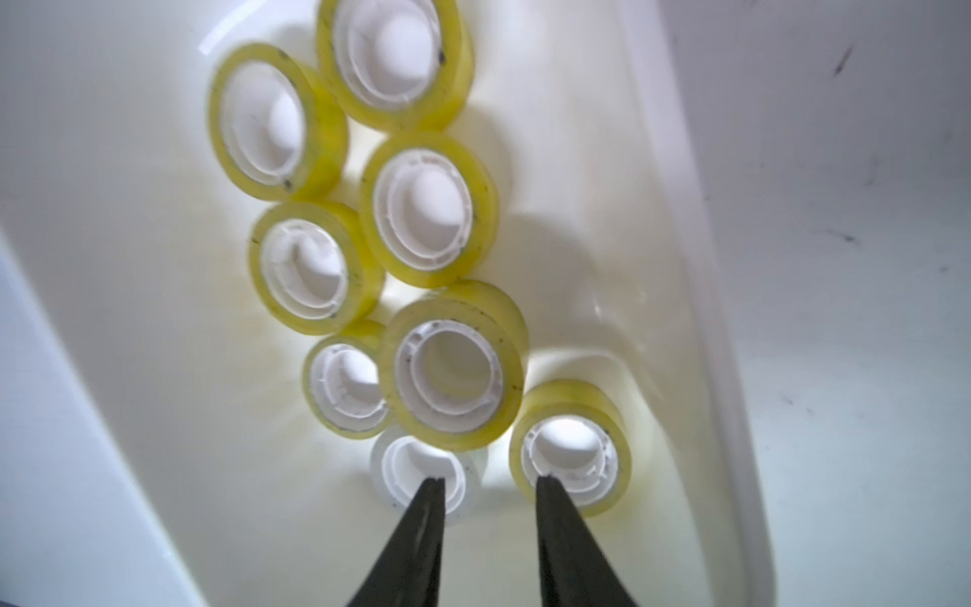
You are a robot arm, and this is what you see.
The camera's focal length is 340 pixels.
### To get my fingers lined up with the tape roll @ (278, 121), which way and how far do I move sideways? Report lengths in mm.
left by 78 mm

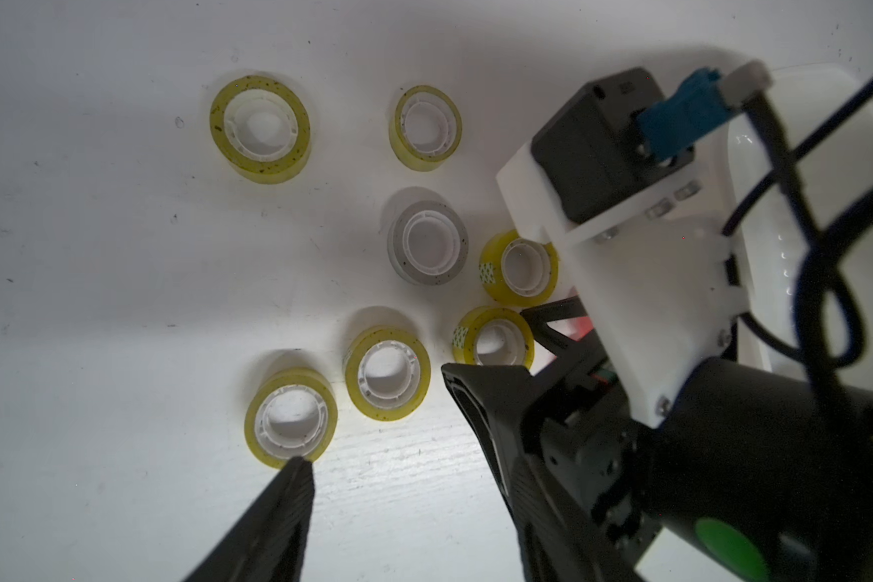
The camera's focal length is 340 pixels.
### To get my fingers lined up with the tape @ (258, 115), which way and how far do I move sideways? Report lengths in mm.
left by 88 mm

